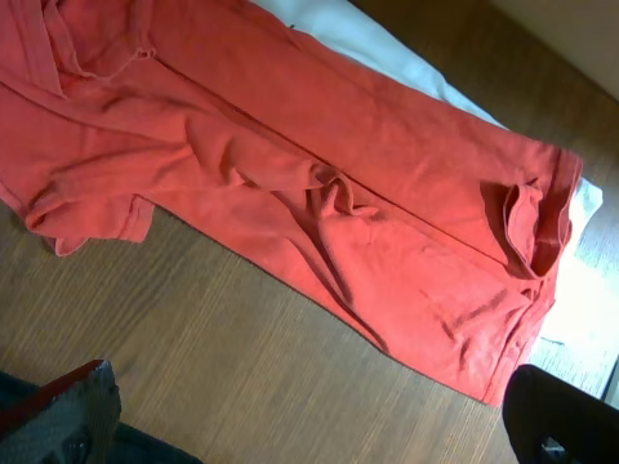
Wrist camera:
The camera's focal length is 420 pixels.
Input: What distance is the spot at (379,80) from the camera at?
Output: approximately 32.2 cm
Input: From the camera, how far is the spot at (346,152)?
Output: approximately 31.4 cm
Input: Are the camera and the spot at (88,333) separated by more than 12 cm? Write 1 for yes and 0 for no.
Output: 1
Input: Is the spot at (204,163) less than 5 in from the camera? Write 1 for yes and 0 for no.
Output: 0
